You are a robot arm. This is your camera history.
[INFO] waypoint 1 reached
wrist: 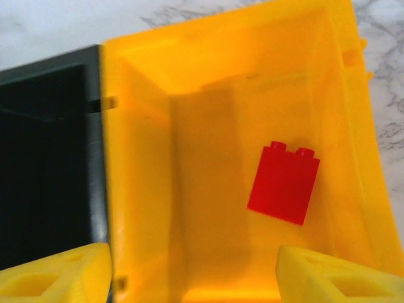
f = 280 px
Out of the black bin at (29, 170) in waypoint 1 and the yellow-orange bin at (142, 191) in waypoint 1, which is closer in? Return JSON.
{"answer": "yellow-orange bin"}

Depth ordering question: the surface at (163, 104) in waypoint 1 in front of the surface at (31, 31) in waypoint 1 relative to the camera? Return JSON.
{"answer": true}

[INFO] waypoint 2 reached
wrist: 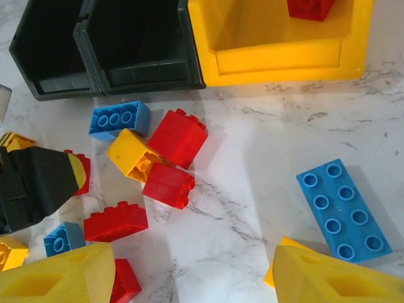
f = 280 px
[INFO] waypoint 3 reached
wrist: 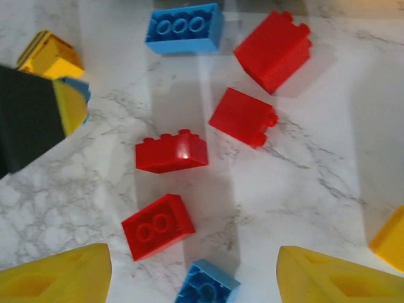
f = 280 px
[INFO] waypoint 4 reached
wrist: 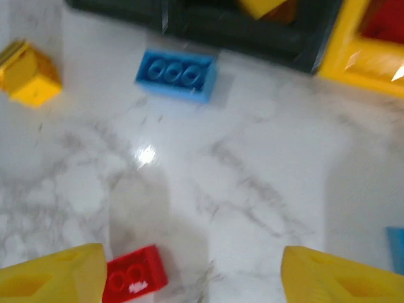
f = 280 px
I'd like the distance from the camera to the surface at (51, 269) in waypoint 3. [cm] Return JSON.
{"answer_cm": 7.0}

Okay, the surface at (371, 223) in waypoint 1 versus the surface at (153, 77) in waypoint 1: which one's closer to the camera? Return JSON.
{"answer": "surface at (371, 223) in waypoint 1"}

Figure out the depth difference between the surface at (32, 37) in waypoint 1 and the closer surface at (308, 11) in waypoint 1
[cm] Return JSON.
{"answer_cm": 14.0}

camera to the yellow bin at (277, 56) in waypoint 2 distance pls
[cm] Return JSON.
{"answer_cm": 21.0}

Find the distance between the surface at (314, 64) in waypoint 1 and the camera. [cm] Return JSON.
{"answer_cm": 16.6}

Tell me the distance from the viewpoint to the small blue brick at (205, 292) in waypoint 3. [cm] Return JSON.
{"answer_cm": 18.8}

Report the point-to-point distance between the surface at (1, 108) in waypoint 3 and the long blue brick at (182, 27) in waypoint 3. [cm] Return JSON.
{"answer_cm": 15.6}

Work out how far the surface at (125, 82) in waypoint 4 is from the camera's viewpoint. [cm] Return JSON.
{"answer_cm": 26.5}

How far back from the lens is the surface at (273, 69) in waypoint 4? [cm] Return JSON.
{"answer_cm": 22.9}

